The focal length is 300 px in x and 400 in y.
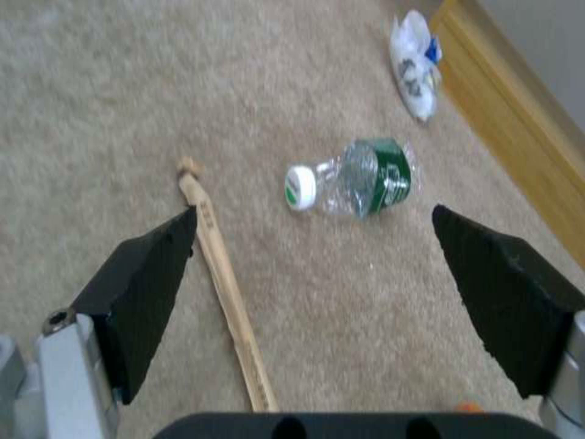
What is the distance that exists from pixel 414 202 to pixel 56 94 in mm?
424

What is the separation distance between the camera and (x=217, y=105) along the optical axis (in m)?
0.303

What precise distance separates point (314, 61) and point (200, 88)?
0.617 feet

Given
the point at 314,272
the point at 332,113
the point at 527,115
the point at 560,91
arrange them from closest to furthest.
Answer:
1. the point at 314,272
2. the point at 332,113
3. the point at 527,115
4. the point at 560,91

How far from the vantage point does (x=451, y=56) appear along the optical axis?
0.637 meters

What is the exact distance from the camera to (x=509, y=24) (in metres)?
1.040

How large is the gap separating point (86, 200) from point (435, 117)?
1.867ft

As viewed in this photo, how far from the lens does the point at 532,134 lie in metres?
0.610

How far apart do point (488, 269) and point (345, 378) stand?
201mm

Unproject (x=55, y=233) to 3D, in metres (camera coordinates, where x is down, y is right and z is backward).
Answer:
(0.008, -0.153, -0.191)

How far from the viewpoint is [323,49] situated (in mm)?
447

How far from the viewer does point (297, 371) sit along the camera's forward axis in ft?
0.822

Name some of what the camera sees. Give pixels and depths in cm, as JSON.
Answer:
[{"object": "floor", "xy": [109, 79], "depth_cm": 24.9}, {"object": "wooden stick", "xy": [228, 292], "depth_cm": 23.9}, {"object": "crumpled wrapper", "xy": [416, 63], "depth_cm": 50.1}, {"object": "bottle", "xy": [353, 179], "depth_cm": 32.6}]

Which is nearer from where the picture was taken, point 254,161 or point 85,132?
point 85,132

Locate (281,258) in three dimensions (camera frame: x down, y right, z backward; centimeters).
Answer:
(3.0, -1.0, -28.9)

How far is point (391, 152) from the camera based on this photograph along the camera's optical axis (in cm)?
34.7

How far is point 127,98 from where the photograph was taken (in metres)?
0.253

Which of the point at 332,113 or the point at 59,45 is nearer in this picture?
the point at 59,45
